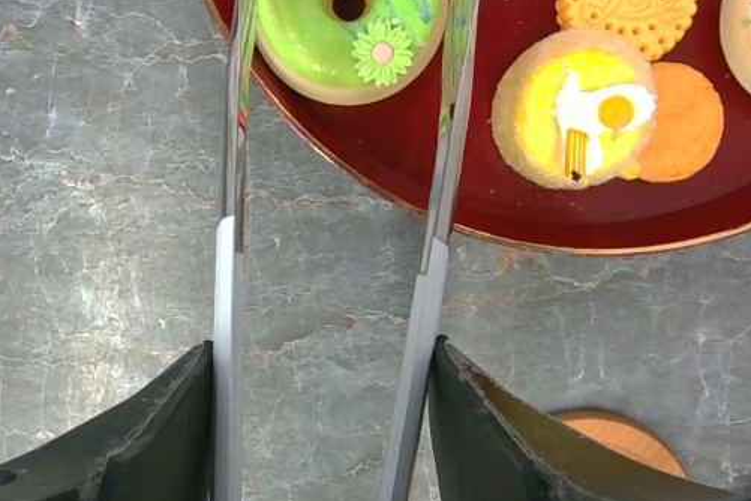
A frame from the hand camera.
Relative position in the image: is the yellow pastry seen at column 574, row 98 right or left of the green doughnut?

right

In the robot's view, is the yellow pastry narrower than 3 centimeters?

no

